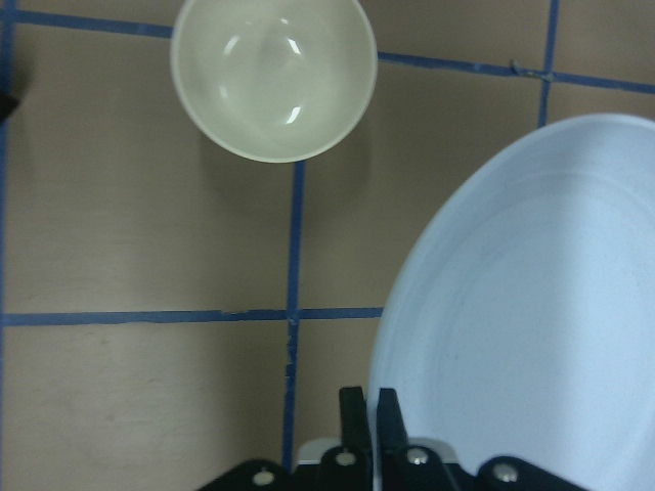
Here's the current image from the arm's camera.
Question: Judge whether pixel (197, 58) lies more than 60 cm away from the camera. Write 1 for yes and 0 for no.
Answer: 0

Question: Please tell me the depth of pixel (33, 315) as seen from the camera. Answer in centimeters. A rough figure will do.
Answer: 34 cm.

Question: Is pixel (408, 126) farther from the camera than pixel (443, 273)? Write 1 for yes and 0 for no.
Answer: 1

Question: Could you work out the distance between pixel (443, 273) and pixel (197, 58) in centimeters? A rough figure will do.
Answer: 26 cm.

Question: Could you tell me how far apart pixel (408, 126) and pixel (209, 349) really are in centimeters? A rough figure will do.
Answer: 25 cm.

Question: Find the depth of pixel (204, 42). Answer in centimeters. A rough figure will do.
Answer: 35 cm.

